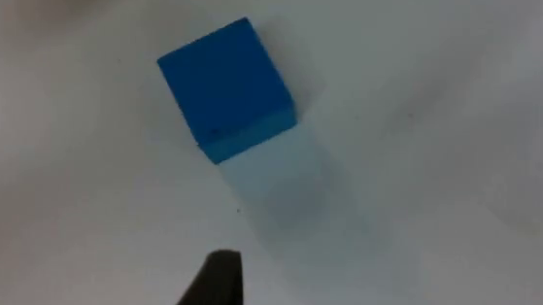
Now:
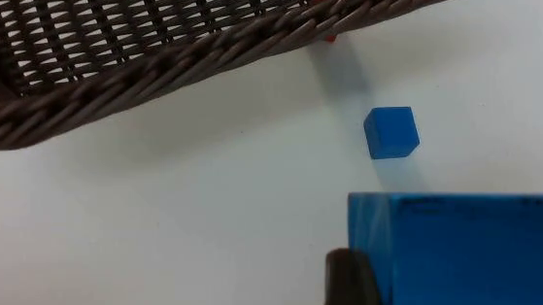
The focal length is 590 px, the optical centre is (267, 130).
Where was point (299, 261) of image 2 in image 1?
[296, 33]
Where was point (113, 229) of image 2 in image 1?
[75, 69]
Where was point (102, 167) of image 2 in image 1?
[39, 7]
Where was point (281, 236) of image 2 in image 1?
[267, 13]
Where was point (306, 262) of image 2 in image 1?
[305, 31]
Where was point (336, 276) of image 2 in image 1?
on the gripper
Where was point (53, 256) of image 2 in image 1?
[22, 117]
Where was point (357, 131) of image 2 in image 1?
out of view
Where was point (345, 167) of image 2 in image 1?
out of view
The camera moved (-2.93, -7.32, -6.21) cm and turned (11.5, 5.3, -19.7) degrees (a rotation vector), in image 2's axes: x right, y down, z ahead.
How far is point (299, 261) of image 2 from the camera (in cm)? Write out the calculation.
Same point in image 1: (296, 33)
Lens distortion: small
Without the rotation = (296, 33) rotated by (-11.5, -5.3, 19.7) degrees = (253, 156)
Shift in y = 156 - 261 = -105 px
Pixels from centre = 156 - 130 = 26 px
Depth = (focal length * move down - pixels from centre * move ahead) / shift = (590 * (-7.32) - 26 * (-6.21)) / (-105) = (-4318.8 - (-161.46)) / (-105) = -4157.34 / (-105) = 39.6 cm
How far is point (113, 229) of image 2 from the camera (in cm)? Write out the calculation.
Same point in image 1: (75, 69)
Lens distortion: small
Without the rotation = (75, 69) rotated by (-11.5, -5.3, 19.7) degrees = (29, 113)
Shift in y = 113 - 229 = -116 px
Pixels from centre = 113 - 130 = -17 px
Depth = (focal length * move down - pixels from centre * move ahead) / shift = (590 * (-7.32) - (-17) * (-6.21)) / (-116) = (-4318.8 - 105.57) / (-116) = -4424.37 / (-116) = 38.1 cm
